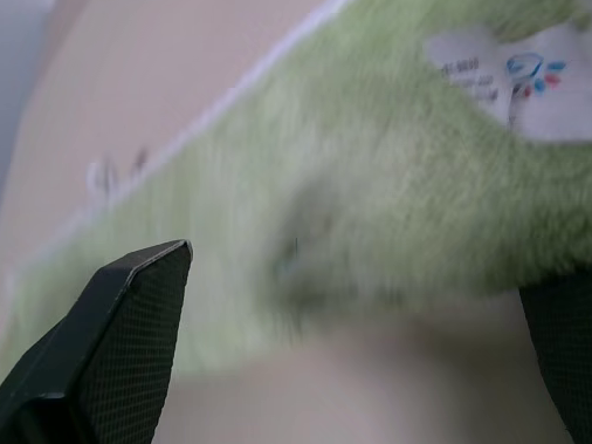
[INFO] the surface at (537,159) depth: 74 mm.
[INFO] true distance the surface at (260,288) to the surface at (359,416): 46 mm.
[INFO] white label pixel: (497,67)
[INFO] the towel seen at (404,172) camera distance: 92 mm.
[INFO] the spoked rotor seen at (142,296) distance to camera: Can't see any spoked rotor.
